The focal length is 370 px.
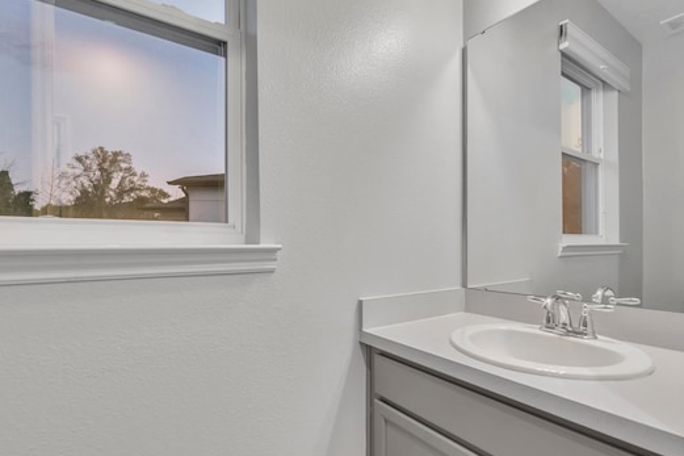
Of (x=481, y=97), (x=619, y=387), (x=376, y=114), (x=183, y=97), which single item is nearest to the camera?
(x=619, y=387)

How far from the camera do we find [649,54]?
1078mm

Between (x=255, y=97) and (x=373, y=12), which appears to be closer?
(x=255, y=97)

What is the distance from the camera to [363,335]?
1.21 metres

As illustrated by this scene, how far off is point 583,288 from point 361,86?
0.98 m

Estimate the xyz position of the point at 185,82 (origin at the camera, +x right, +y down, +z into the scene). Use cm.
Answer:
(-43, -40, 105)

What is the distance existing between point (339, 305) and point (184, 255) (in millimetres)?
497

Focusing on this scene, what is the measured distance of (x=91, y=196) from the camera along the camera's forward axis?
0.91m

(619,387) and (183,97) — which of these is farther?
(183,97)

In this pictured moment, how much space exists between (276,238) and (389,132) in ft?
1.85

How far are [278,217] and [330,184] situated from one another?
204mm

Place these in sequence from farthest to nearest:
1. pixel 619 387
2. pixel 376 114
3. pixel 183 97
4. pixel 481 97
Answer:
pixel 481 97
pixel 376 114
pixel 183 97
pixel 619 387

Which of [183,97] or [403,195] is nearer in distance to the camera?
[183,97]

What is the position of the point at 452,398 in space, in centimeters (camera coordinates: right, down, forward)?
(29, 44, 94)

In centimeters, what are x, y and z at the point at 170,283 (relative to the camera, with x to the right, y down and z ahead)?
(-42, 14, 90)

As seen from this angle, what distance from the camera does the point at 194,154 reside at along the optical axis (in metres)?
1.05

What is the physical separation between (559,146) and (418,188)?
507 millimetres

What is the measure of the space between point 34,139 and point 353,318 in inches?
37.4

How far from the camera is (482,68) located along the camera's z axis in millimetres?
1511

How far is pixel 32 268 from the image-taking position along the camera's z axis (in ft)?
2.46

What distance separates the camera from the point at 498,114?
1473mm

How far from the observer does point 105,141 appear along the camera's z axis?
930mm

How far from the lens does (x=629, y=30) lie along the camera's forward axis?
1128 millimetres
